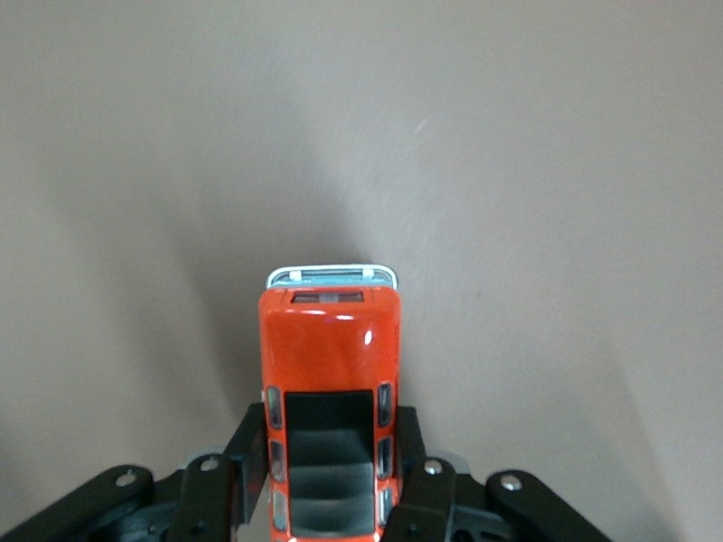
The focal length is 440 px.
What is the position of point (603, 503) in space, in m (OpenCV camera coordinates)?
(0.124, 0.120, 0.225)

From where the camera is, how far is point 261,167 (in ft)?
0.652

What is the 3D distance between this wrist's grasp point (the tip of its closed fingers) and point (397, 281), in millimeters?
71

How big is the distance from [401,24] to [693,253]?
0.183 m

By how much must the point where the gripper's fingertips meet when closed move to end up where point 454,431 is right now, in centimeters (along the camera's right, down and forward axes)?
(5.5, 1.9, 5.1)

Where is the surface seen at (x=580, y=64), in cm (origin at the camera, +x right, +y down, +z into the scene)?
(10.3, -10.0, 20.8)

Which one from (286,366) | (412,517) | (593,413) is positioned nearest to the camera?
(412,517)

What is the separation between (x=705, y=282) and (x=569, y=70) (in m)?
0.128

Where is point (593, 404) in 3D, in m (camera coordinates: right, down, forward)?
(0.116, 0.067, 0.220)

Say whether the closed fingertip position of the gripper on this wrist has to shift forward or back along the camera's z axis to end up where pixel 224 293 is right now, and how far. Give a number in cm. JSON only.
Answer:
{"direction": "forward", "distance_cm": 3.7}

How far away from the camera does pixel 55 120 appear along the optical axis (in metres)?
0.190

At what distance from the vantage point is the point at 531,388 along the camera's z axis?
217mm

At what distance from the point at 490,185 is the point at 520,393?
0.103 meters

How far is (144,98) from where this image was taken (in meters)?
0.192

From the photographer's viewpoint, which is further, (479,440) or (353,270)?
(479,440)

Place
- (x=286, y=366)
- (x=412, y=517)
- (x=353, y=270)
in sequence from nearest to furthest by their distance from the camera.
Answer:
1. (x=412, y=517)
2. (x=286, y=366)
3. (x=353, y=270)

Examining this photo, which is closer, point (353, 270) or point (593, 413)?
point (353, 270)

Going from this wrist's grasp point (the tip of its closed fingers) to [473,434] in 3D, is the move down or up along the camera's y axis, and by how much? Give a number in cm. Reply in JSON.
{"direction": "down", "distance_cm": 2.0}

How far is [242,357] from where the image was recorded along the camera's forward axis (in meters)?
0.204

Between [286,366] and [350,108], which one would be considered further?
[350,108]

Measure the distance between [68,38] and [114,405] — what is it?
0.539 ft

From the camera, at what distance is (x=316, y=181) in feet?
0.660

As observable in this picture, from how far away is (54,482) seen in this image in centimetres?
20.1

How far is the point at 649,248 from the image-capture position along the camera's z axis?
0.217 m

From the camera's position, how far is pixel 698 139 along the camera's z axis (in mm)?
215

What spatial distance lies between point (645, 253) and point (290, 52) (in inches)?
7.75

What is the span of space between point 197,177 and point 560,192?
17.2 centimetres
